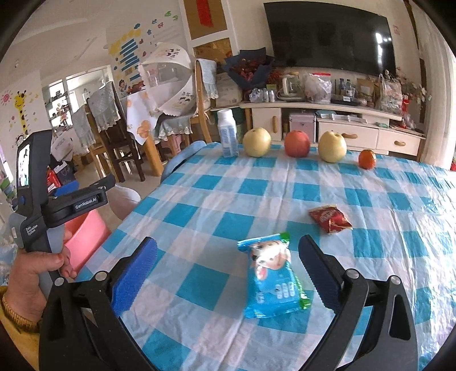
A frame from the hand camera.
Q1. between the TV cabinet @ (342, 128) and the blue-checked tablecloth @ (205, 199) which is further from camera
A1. the TV cabinet

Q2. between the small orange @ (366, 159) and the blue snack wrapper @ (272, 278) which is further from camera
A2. the small orange

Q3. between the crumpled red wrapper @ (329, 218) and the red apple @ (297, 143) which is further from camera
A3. the red apple

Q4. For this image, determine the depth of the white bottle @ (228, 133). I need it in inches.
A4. approx. 18.3 in

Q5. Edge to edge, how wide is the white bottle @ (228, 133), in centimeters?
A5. approx. 4.8 cm

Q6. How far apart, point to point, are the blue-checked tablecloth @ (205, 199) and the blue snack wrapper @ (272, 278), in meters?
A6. approx. 0.221 m

